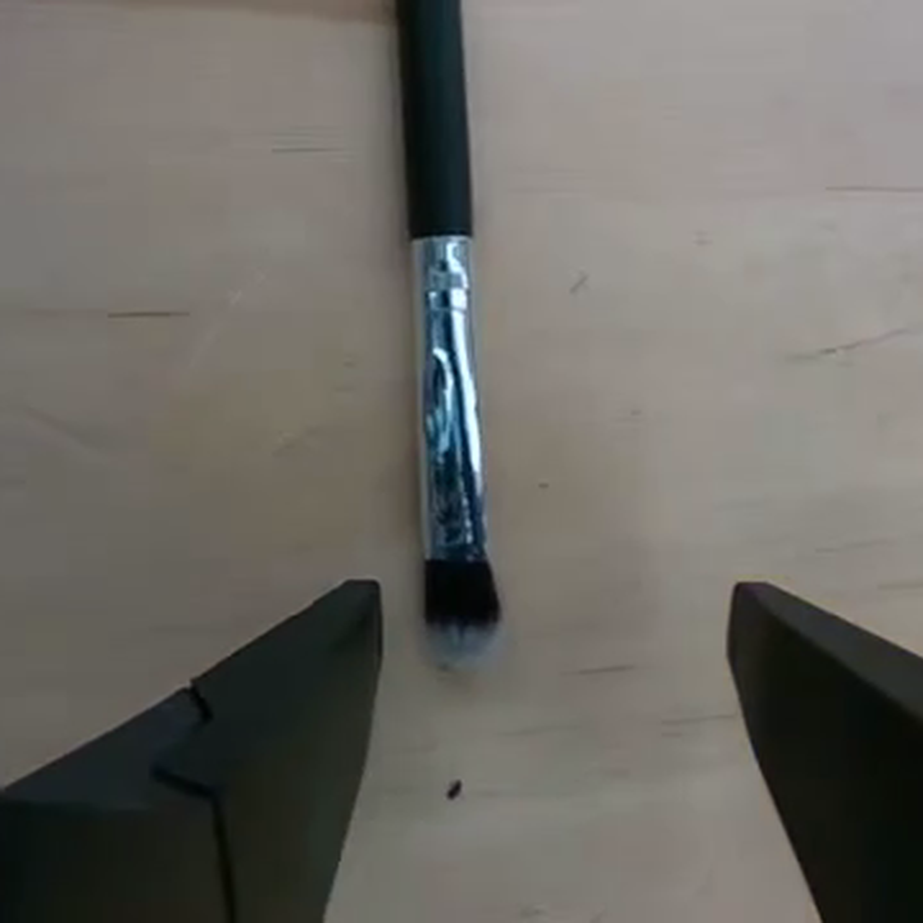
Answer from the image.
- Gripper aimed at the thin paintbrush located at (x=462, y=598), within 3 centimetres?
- yes
